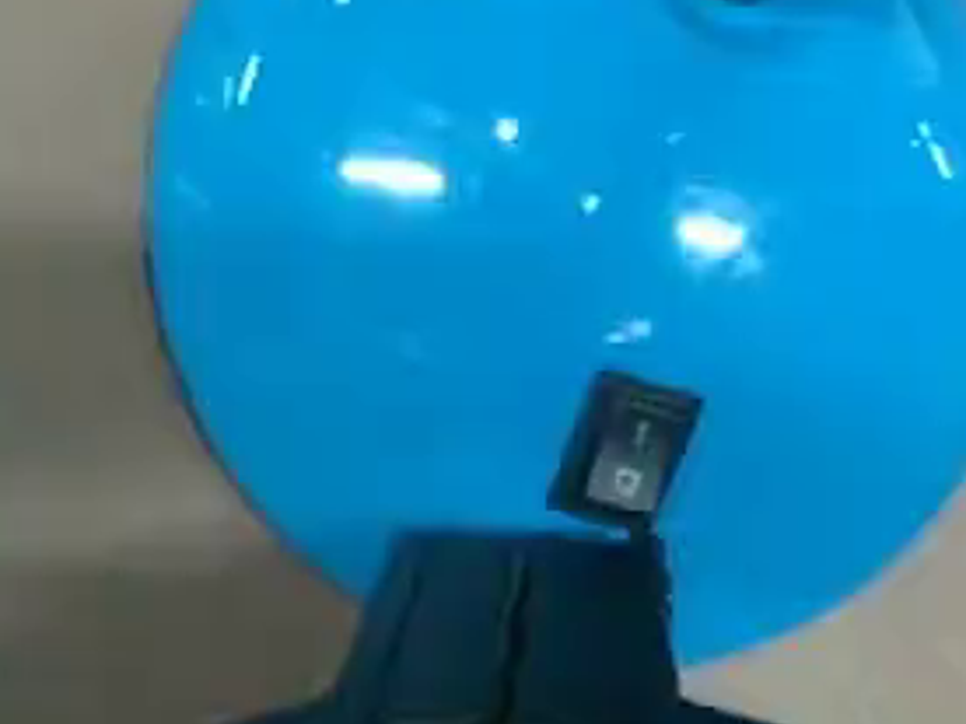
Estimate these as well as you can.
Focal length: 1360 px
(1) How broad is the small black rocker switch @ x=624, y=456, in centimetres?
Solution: 1.4cm.
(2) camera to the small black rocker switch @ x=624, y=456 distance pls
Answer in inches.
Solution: 6.8in.
